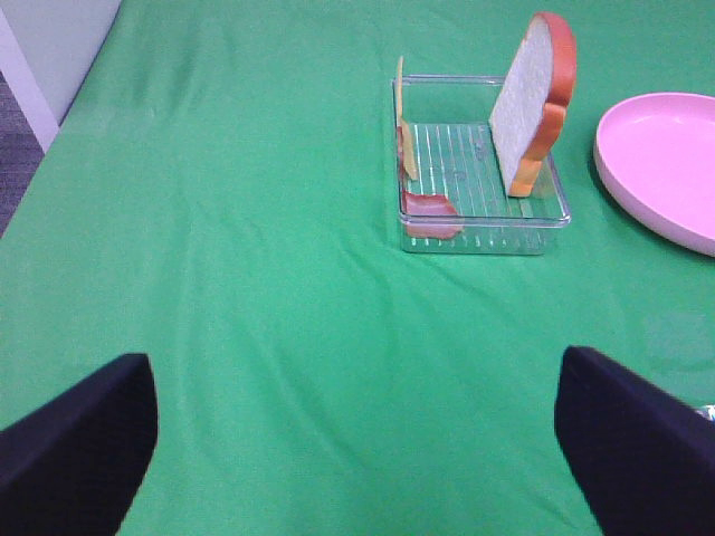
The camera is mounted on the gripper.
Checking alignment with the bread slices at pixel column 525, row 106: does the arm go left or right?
Right
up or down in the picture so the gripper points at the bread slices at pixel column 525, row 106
Up
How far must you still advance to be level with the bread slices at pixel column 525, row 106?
38.0 centimeters
